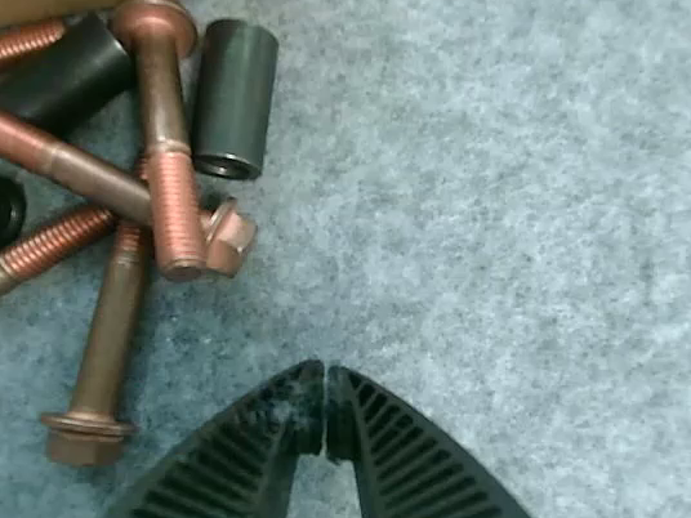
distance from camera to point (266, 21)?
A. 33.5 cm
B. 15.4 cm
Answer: B
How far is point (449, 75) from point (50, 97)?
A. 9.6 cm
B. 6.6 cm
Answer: A
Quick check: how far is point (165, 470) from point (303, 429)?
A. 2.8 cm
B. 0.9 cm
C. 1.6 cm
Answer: A
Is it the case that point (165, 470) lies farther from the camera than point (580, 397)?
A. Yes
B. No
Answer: B
